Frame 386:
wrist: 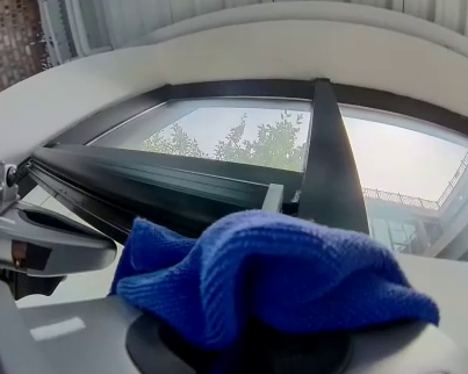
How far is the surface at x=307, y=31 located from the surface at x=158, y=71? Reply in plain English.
89.0 cm or so.
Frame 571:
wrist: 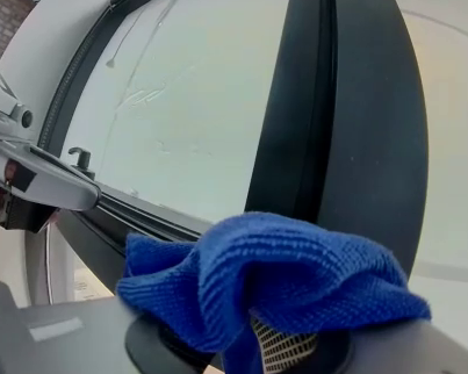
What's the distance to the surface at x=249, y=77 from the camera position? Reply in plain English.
About 23.3 cm from the camera.
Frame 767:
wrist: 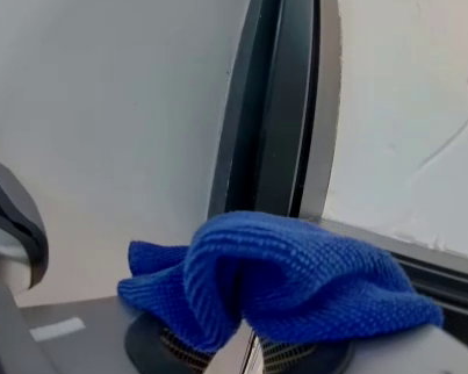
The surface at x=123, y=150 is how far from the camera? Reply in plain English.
14.3 cm or so.
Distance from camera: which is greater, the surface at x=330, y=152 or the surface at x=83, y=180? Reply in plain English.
The surface at x=330, y=152 is the farther one.
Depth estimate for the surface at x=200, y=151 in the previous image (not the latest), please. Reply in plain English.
The camera is 24.6 cm from the surface at x=200, y=151 in the previous image (not the latest).
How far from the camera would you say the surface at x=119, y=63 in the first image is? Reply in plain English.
72.4 cm, roughly.
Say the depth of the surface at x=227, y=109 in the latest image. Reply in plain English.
About 18.8 cm from the camera.
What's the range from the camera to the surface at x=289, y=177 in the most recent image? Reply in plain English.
13.0 cm, roughly.
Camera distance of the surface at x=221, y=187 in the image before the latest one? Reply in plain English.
22.4 cm.
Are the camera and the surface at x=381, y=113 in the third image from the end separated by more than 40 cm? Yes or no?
Yes
